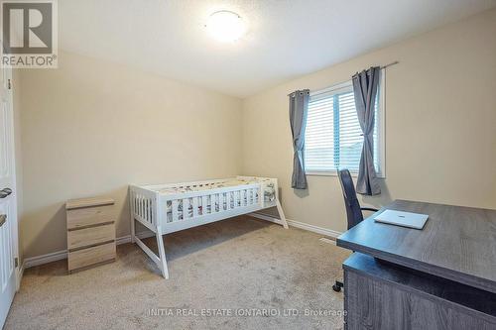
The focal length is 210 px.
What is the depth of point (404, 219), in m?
1.270
